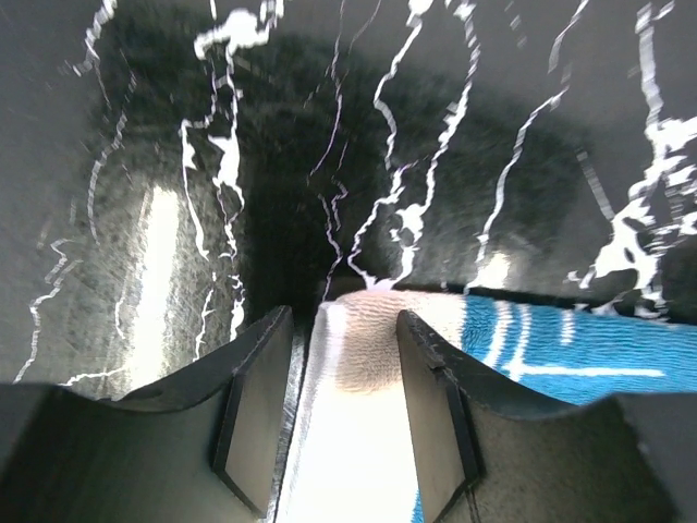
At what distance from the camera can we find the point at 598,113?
5.99 inches

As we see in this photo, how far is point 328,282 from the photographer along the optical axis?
15.3 cm

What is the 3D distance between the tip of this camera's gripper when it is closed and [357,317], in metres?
0.006

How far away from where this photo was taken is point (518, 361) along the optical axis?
0.163 m

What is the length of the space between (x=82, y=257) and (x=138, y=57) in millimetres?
66

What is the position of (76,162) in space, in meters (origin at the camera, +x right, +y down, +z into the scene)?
(-0.084, -0.032, 0.130)

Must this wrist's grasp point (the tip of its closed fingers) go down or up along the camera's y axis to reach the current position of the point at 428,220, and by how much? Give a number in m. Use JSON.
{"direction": "up", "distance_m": 0.035}

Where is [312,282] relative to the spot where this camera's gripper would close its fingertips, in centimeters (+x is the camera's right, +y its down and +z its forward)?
(-1.2, -1.3, 0.3)

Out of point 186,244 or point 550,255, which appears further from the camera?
point 550,255

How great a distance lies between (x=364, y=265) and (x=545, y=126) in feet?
0.266

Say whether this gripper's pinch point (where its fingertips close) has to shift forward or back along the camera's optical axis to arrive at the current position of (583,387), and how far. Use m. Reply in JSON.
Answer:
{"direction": "forward", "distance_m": 0.020}

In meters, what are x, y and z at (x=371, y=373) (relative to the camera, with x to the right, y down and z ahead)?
(0.008, 0.040, 0.157)

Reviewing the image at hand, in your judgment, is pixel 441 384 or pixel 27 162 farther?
pixel 27 162

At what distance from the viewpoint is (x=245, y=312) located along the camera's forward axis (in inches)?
5.96

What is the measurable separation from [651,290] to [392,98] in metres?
0.136

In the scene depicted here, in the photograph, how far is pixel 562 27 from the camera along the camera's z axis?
14.2cm

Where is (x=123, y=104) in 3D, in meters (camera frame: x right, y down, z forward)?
(-0.069, -0.049, 0.127)

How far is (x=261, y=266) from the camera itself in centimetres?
14.8

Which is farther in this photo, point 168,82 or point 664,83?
point 664,83

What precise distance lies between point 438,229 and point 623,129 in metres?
0.078

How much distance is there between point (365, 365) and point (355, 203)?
0.194ft

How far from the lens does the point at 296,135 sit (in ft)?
0.453

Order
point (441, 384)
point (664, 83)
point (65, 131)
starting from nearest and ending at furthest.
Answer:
point (441, 384) → point (65, 131) → point (664, 83)

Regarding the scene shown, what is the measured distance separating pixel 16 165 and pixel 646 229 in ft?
0.736

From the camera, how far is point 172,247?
14.1 centimetres

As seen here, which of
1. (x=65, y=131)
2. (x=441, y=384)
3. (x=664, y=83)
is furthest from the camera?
(x=664, y=83)

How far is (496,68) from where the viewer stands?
0.466ft
